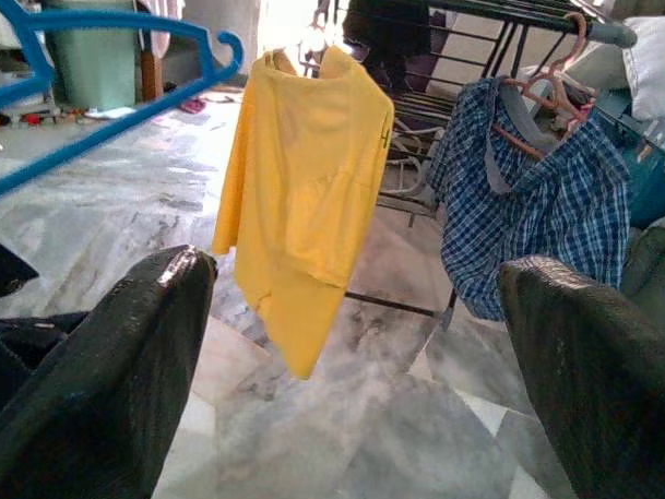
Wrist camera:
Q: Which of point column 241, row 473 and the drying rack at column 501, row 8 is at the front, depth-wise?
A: the drying rack at column 501, row 8
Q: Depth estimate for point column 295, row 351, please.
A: 83 centimetres
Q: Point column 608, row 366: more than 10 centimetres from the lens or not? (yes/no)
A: no
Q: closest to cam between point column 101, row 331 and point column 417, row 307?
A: point column 101, row 331
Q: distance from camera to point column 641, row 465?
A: 6 centimetres
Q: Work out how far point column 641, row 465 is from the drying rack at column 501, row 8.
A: 74 centimetres
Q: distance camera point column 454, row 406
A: 107 centimetres
